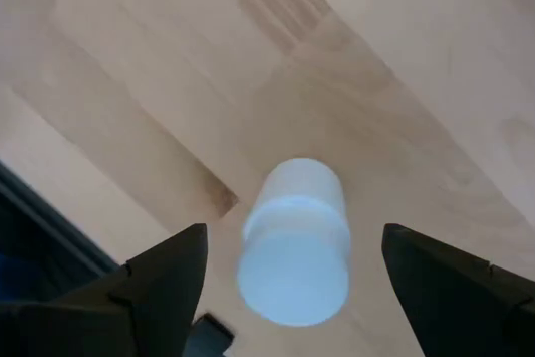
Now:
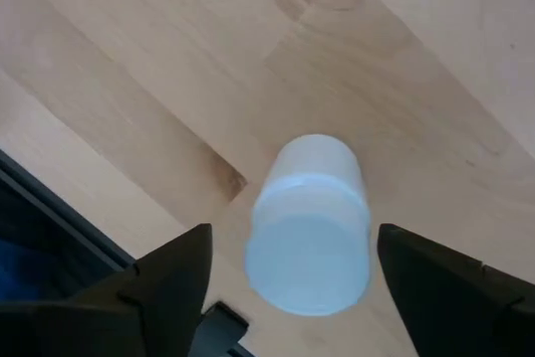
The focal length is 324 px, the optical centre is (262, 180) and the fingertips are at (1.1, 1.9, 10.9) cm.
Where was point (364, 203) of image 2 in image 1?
[346, 223]
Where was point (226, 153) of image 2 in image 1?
[219, 172]
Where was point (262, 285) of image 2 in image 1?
[252, 295]
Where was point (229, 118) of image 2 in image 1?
[223, 139]
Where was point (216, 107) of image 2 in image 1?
[211, 128]
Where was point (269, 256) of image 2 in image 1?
[260, 270]
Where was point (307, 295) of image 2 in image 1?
[293, 304]
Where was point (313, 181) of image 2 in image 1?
[301, 203]
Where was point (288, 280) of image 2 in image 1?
[276, 291]
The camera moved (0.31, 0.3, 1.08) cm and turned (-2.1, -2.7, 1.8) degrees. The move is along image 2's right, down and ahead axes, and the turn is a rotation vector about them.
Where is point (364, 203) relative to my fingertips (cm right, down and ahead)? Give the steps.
Same point in image 1: (346, 223)
Lens distortion: small
With the camera's turn undone = (346, 223) rotated by (2.1, 2.7, -1.8) degrees = (363, 209)
Parallax in y = 209 - 203 = 6 px, too small to triangulate
Estimated depth ≈ 10.4 cm
Right of the camera = (x - centre x) × depth / focal length = (364 - 262) × 10.4 / 324 = 3.3 cm
Down from the camera = (y - centre y) × depth / focal length = (203 - 180) × 10.4 / 324 = 0.7 cm
Offset = (right, down, depth) - fingertips = (3.3, 0.7, 10.4) - (1.1, 1.9, 10.9) = (2.2, -1.2, -0.5) cm
Would the fingertips close on that exact spot? maybe
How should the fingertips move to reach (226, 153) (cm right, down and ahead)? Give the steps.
Same point in image 1: (219, 172)
Lens distortion: small
With the camera's turn undone = (219, 172) rotated by (2.1, 2.7, -1.8) degrees = (234, 161)
Parallax in x = 234 - 226 = 8 px, too small to triangulate
Estimated depth ≈ 16.3 cm
Right of the camera = (x - centre x) × depth / focal length = (226 - 262) × 16.3 / 324 = -1.8 cm
Down from the camera = (y - centre y) × depth / focal length = (153 - 180) × 16.3 / 324 = -1.4 cm
Offset = (right, down, depth) - fingertips = (-1.8, -1.4, 16.3) - (1.1, 1.9, 10.9) = (-2.9, -3.3, 5.4) cm
Would the fingertips close on that exact spot? no
